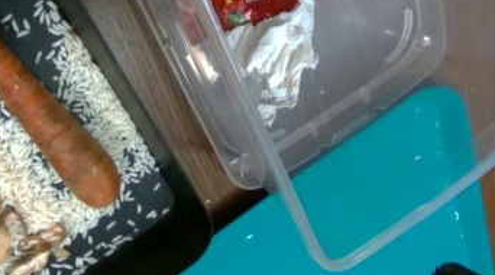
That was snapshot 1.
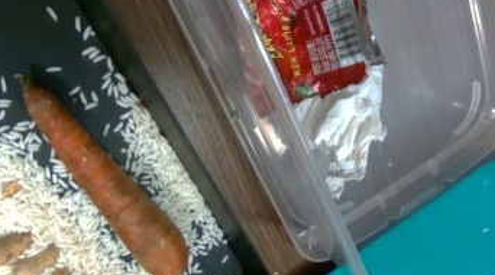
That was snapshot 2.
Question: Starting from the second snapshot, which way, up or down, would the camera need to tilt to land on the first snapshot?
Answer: down

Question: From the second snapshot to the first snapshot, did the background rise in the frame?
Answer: yes

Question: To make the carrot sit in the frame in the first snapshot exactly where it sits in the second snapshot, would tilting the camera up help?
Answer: yes

